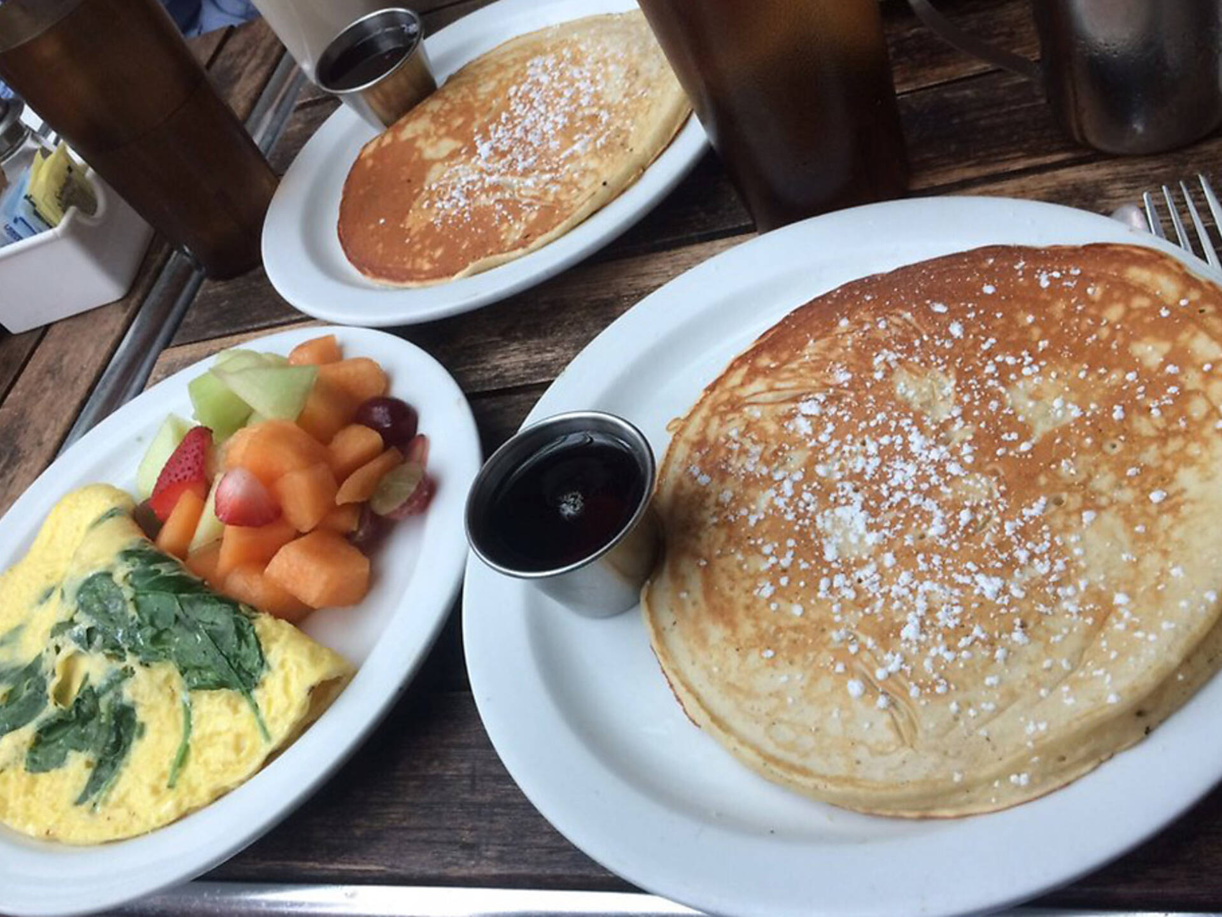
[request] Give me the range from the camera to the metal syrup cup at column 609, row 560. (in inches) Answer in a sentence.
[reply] From the lens, the metal syrup cup at column 609, row 560 is about 21.1 in away.
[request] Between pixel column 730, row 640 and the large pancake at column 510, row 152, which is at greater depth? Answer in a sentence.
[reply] Of the two, pixel column 730, row 640 and the large pancake at column 510, row 152, the farther is the large pancake at column 510, row 152.
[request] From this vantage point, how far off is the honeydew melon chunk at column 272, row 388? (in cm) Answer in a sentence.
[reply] The z-distance from the camera to the honeydew melon chunk at column 272, row 388 is 64.2 cm.
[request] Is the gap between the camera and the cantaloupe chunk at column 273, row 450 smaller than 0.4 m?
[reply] no
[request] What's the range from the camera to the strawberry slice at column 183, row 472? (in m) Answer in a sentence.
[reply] From the viewpoint of this photo, the strawberry slice at column 183, row 472 is 0.654 m away.
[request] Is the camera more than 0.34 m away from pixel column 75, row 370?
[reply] yes
